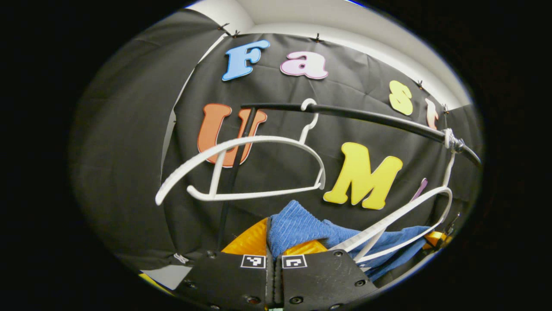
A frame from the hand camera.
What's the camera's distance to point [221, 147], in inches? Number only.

4.7

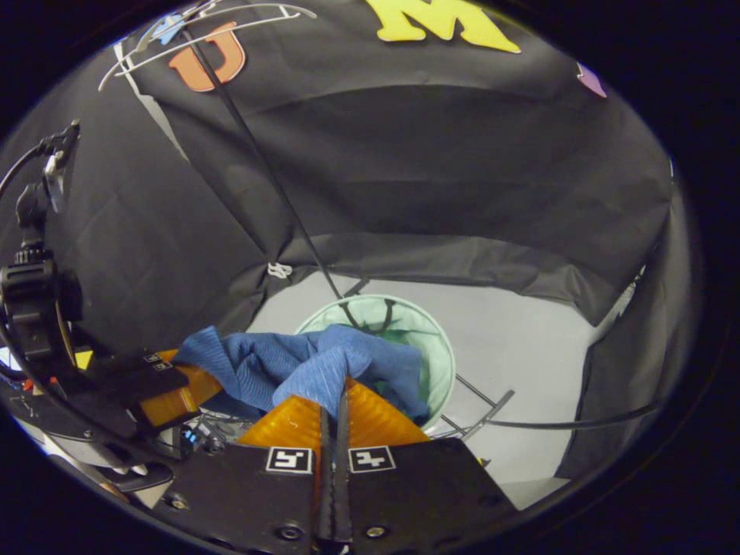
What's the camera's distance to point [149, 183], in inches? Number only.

19.5

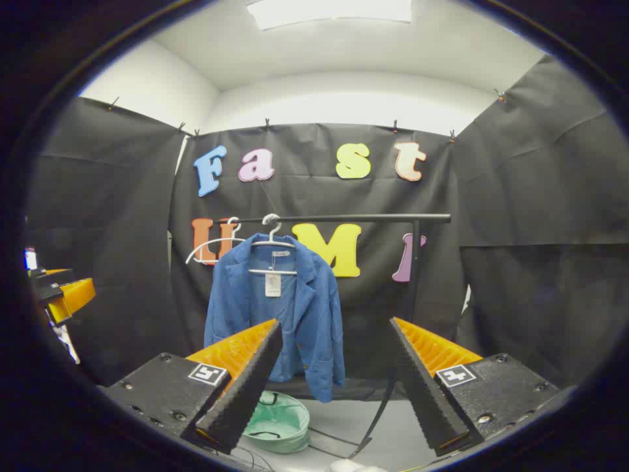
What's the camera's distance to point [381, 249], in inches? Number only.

40.4

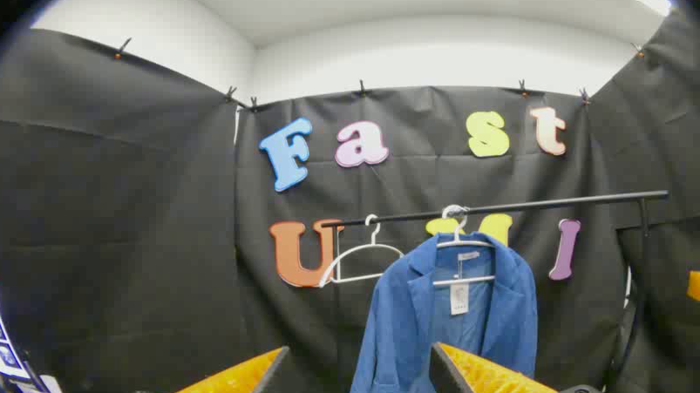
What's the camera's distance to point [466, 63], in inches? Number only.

57.9

